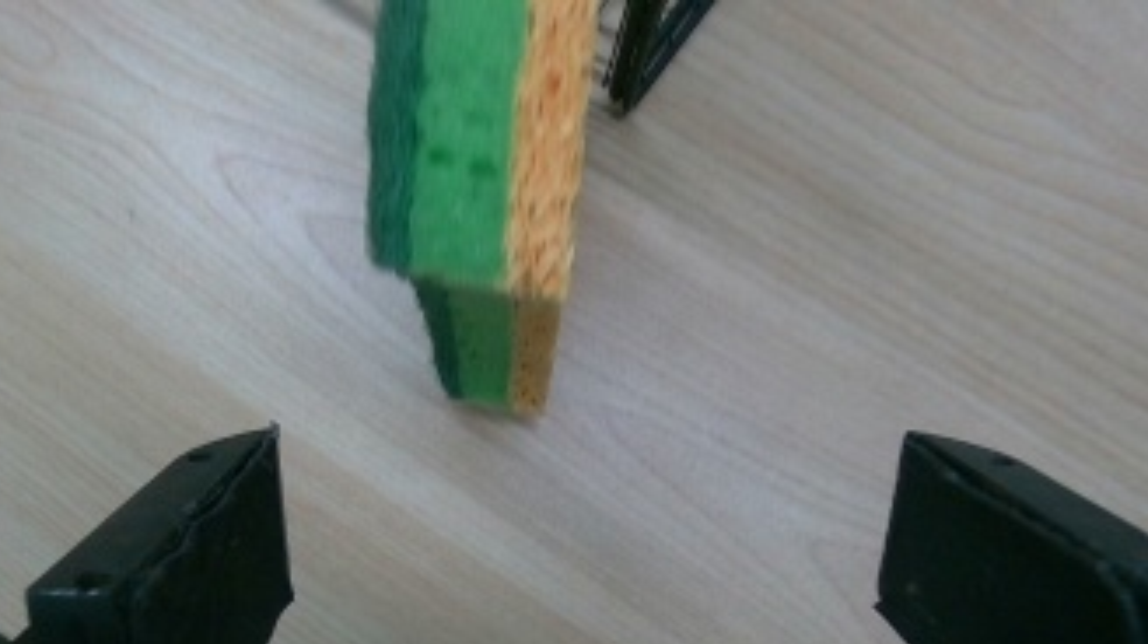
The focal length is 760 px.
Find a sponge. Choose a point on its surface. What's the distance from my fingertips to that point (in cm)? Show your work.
Where the fingertips would meet: pixel (576, 463), depth ≈ 11.2 cm
Sponge: pixel (477, 194), depth ≈ 9.4 cm
Ahead = object depth - fingertip depth = 9.4 - 11.2 = -1.8 cm
Right of the fingertips ≈ -1.4 cm
Down from the fingertips ≈ -3.4 cm
Total distance = √(ahead² + right² + down²) = √((-1.8)² + (-1.4)² + (-3.4)²) = 4.1 cm
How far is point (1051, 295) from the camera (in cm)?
19.2
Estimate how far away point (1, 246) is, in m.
0.193
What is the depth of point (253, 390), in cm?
18.8
